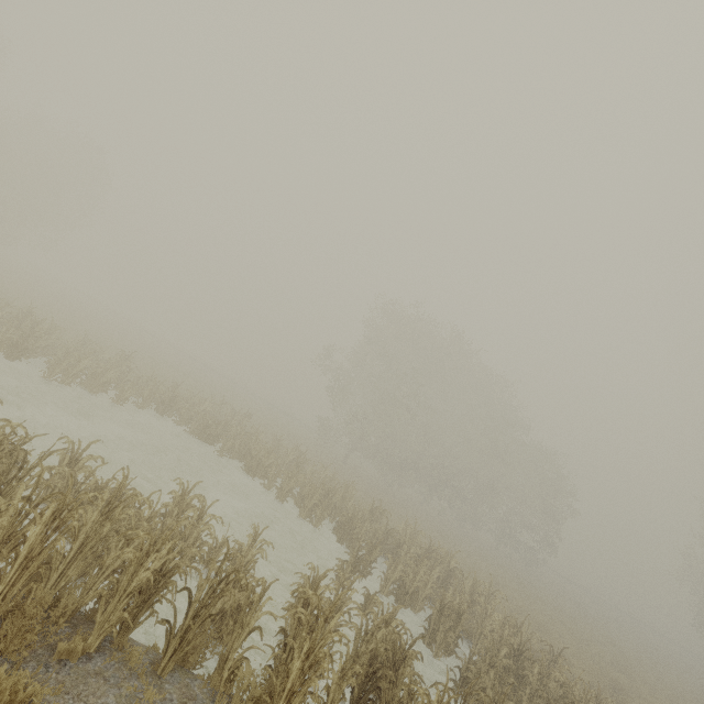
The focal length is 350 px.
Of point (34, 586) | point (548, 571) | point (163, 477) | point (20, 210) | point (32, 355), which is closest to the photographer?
point (34, 586)

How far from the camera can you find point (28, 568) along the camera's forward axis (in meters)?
4.32

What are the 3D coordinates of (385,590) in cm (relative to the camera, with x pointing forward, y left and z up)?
(1217, -116, -824)

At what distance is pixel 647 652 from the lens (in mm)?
28312

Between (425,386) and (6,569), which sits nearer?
(6,569)

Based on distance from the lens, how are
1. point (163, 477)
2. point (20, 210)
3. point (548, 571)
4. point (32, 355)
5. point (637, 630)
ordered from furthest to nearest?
point (548, 571) > point (637, 630) > point (20, 210) > point (32, 355) > point (163, 477)

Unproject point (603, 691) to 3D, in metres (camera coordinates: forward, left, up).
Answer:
(13.16, -9.40, -12.69)

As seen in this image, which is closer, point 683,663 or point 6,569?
point 6,569

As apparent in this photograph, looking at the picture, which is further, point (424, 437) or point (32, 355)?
point (424, 437)

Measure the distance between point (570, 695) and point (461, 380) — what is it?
25948 millimetres

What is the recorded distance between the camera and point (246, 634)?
18.9ft

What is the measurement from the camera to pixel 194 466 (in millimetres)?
15453

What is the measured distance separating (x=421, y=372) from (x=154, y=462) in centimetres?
2474

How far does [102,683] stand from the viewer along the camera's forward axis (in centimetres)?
440

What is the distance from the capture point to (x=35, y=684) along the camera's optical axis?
12.7 feet

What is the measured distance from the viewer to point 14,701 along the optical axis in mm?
3623

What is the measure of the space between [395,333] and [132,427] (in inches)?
908

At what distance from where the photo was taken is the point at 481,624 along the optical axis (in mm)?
11750
